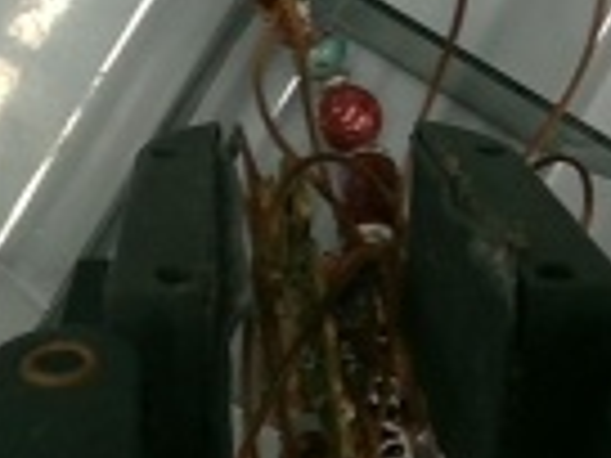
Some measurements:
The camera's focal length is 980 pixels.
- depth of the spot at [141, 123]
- Its depth is about 152 millimeters.
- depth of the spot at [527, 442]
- Its depth is about 77 millimeters.
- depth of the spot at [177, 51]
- Its depth is about 152 millimeters.
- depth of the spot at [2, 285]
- Its depth is about 146 millimeters.
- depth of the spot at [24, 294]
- Its depth is about 149 millimeters.
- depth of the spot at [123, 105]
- Its depth is about 152 millimeters.
